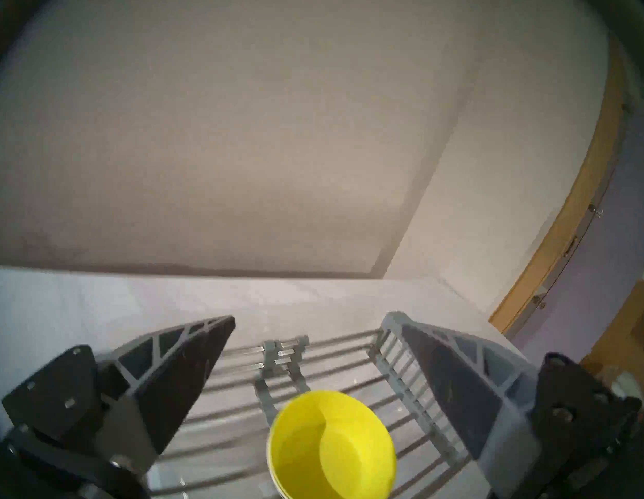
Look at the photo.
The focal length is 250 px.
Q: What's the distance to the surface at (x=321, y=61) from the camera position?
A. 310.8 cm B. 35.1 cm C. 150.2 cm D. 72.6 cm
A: D
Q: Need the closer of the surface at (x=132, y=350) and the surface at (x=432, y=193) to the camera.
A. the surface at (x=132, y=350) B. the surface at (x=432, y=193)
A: A
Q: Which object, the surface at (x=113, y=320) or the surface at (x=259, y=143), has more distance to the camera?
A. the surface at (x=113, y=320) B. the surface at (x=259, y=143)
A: B
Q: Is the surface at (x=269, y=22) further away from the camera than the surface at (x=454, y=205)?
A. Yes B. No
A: B
